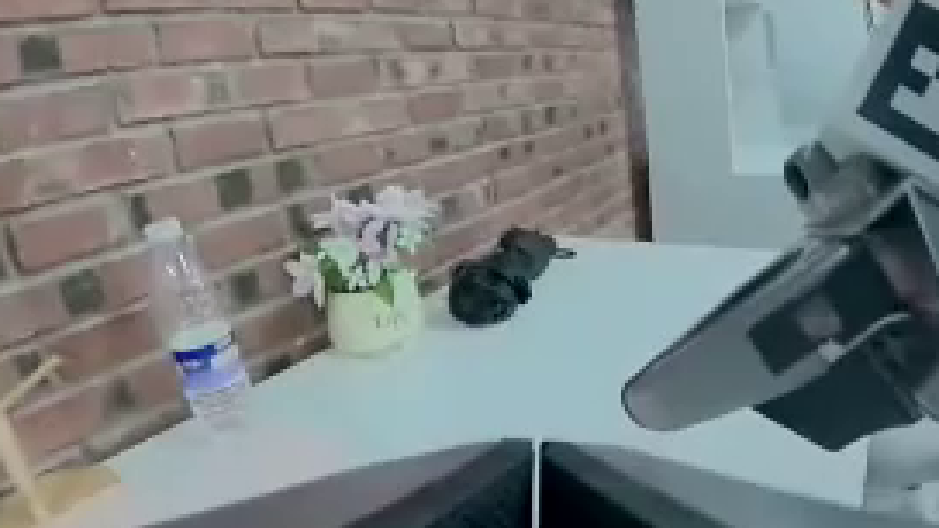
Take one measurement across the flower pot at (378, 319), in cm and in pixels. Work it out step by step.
Actual size ≈ 12.2 cm
Edges: (329, 334), (420, 302)
Size in the image = √((420 − 329)² + (334 − 302)²) = 96 px
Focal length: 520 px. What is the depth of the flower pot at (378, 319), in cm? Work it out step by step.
Depth = focal length × actual size / size in the image = 520 × 12.2 / 96 = 66.1 cm
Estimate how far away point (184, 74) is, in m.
0.510
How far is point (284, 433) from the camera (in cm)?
47.0
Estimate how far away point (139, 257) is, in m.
0.471
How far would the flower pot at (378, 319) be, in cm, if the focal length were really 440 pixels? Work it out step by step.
Depth = focal length × actual size / size in the image = 440 × 12.2 / 96 = 55.9 cm
